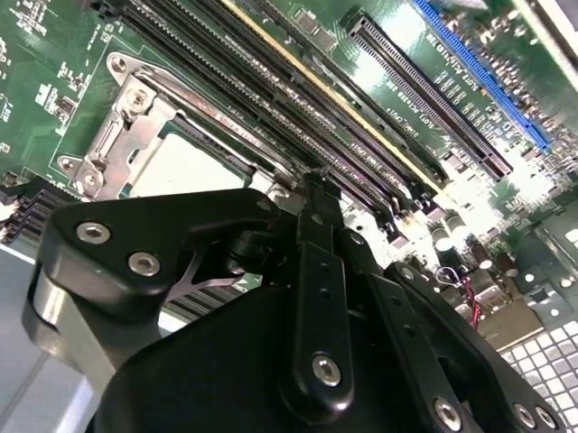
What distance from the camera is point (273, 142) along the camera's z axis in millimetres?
151

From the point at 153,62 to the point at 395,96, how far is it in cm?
9.4

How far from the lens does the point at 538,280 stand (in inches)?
6.83

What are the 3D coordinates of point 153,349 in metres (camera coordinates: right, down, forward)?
(-0.024, 0.024, 0.063)

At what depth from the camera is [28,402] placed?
0.15 m

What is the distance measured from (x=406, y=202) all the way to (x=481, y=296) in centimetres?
7.0

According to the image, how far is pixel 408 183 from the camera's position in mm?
157

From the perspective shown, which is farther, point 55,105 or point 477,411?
point 55,105

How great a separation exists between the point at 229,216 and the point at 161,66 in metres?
0.07

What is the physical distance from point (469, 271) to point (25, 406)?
0.21 meters

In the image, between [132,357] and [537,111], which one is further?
[537,111]

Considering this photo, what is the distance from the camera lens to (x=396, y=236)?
15.7 centimetres

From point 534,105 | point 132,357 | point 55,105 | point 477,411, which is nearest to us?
point 132,357

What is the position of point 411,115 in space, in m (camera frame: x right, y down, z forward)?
(0.050, -0.040, 0.145)

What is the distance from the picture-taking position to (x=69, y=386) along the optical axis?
0.537 feet

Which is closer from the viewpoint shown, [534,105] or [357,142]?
[534,105]

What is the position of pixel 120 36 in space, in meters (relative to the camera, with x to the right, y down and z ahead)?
(-0.062, -0.065, 0.130)

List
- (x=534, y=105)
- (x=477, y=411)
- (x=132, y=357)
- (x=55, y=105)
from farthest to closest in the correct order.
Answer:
(x=55, y=105), (x=534, y=105), (x=477, y=411), (x=132, y=357)

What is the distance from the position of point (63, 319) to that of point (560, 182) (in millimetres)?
194

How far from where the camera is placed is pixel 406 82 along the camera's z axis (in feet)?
0.43

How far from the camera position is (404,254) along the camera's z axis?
0.19 metres

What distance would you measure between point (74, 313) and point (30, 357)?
12.6cm

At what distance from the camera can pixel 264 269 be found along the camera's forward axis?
0.12 m
